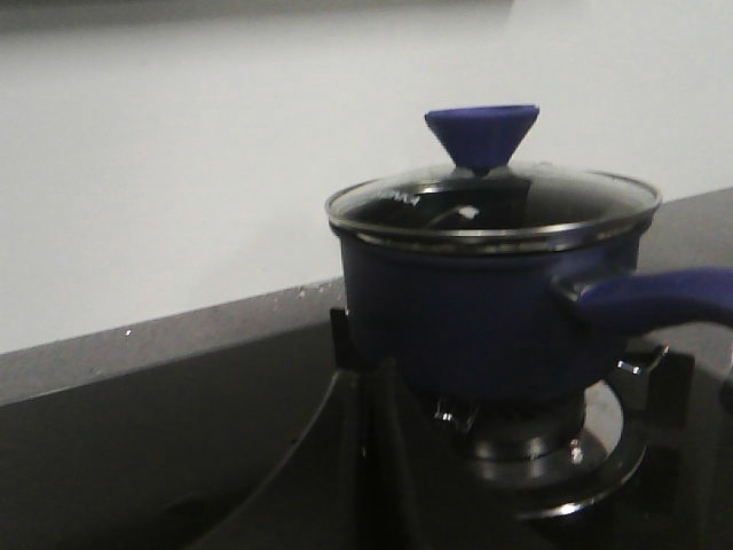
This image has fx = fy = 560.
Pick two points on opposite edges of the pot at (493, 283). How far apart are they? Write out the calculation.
Physical span ≈ 14.8 cm
Edges: (344, 284), (648, 226)
Apparent span = √((648 - 344)² + (284 - 226)²) = 309 px
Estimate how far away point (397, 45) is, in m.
0.530
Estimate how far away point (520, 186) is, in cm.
27.4
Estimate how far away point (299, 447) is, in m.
0.078
